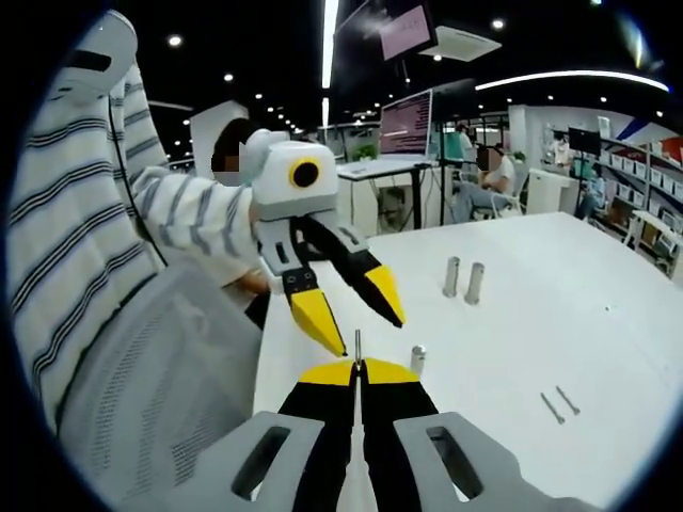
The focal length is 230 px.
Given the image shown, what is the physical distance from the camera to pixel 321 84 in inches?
137.65

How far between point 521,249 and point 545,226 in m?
0.277

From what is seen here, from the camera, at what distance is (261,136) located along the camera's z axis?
16.7cm

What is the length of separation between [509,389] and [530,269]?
303 millimetres

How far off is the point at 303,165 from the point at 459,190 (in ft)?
7.212

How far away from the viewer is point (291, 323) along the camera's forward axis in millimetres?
328

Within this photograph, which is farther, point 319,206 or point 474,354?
point 474,354

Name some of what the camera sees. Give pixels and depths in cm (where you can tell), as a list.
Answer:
- metal pin (416, 357): 18.3 cm
- cotter pin (358, 344)

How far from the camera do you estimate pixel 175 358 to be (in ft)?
0.578

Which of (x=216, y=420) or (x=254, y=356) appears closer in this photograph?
(x=216, y=420)

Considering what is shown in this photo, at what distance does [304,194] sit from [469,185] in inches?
85.31

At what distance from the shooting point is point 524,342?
0.224m

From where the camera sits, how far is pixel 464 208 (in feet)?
6.323

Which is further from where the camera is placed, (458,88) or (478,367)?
(458,88)

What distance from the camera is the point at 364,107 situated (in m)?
4.516

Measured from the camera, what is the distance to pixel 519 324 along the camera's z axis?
0.831 feet

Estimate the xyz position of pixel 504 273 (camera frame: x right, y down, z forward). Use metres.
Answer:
(0.295, 0.025, 0.369)

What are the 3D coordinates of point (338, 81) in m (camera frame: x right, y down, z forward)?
(-0.262, -3.511, 3.410)
